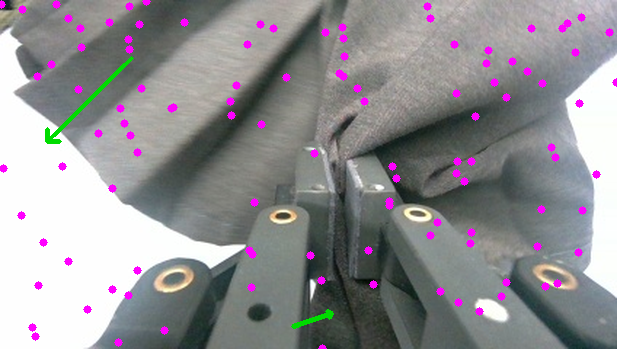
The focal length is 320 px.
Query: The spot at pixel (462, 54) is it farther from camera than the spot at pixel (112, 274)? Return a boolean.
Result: False
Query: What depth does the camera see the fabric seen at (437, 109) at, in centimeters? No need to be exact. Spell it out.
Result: Ten centimetres.
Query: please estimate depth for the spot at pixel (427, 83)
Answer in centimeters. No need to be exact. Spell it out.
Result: Ten centimetres.
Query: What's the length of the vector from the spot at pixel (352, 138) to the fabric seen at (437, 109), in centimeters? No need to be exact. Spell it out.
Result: Three centimetres.
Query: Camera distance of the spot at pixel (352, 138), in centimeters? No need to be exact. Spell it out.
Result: Eleven centimetres.
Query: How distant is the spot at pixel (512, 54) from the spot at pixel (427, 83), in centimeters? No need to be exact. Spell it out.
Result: Three centimetres.
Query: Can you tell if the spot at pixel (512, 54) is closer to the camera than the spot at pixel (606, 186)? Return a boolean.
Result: True
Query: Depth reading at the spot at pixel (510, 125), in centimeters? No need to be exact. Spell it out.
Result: Twelve centimetres.
